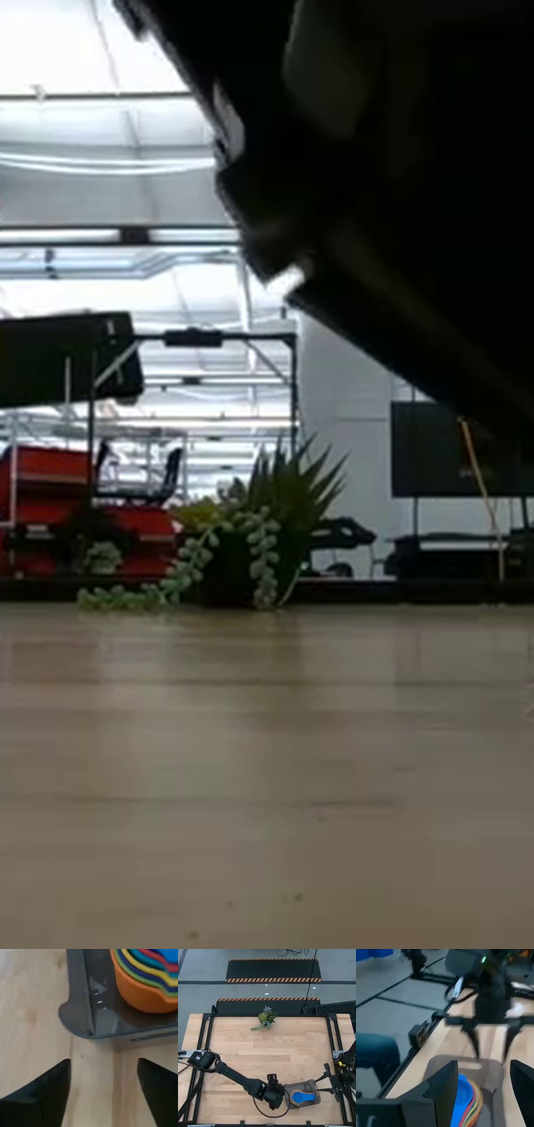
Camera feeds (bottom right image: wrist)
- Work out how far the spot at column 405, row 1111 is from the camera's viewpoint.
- 0.04 meters.
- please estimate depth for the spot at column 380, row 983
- 3.00 meters.
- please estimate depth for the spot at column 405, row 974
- 3.36 meters.
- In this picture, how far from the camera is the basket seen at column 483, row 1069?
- 0.37 meters.
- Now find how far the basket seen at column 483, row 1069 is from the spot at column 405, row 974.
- 3.39 meters.
